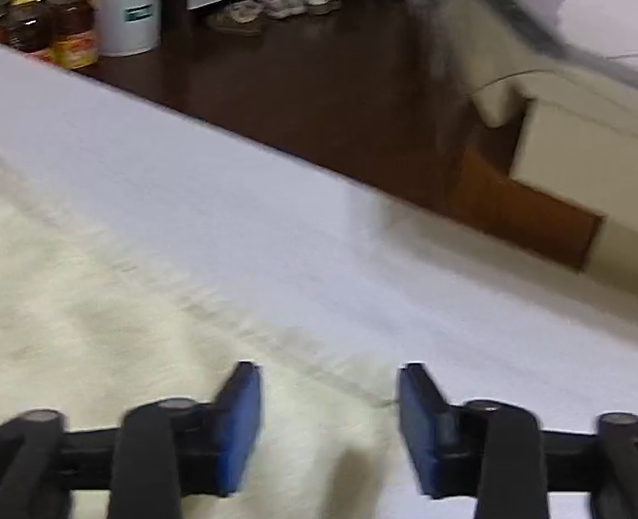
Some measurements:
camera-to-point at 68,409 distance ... 18.4 cm
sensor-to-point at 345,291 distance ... 24.4 cm
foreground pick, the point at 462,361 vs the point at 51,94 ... the point at 462,361
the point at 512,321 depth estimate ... 23.8 cm
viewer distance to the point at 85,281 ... 23.5 cm
